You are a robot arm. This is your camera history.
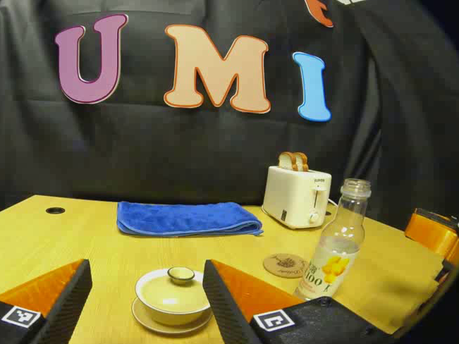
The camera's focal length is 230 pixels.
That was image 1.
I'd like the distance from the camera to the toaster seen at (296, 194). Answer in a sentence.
The depth is 0.567 m.
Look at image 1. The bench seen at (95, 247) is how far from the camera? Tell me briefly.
Estimated at 0.341 m.
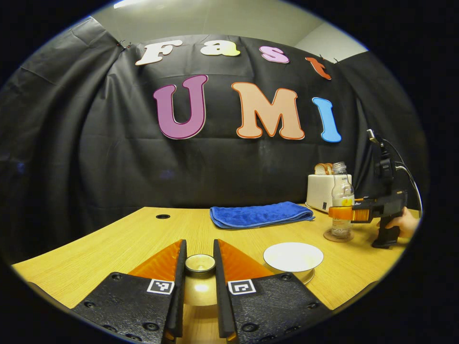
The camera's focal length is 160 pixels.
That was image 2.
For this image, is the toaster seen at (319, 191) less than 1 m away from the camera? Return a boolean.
True
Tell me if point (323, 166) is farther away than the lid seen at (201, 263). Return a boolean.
True
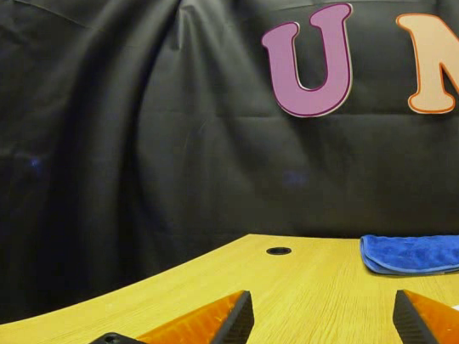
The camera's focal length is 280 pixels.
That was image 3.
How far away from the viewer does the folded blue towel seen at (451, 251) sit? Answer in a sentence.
I'd estimate 0.326 m.
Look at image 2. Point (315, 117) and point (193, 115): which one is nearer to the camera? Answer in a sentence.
Point (193, 115) is in front.
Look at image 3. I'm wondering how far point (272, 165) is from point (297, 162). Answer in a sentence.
That's roughly 0.068 m.
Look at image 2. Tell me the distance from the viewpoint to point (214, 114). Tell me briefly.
Maybe 0.619 m.
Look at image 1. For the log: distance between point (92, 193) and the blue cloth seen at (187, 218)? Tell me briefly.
Around 0.345 m, point to point.
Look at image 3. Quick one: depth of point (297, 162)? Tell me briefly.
0.666 m, roughly.
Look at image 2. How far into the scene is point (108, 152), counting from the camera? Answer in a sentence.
Point (108, 152) sits about 0.515 m away.
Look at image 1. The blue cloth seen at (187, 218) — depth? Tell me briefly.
Roughly 0.506 m.
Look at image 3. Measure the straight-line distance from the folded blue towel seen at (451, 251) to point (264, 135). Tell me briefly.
Somewhere around 0.534 m.
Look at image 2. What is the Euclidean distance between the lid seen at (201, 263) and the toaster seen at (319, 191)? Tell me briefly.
approx 0.620 m
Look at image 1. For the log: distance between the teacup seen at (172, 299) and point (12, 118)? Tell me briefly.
Just about 0.738 m.
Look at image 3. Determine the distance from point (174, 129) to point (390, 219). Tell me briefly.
0.617 m or so.
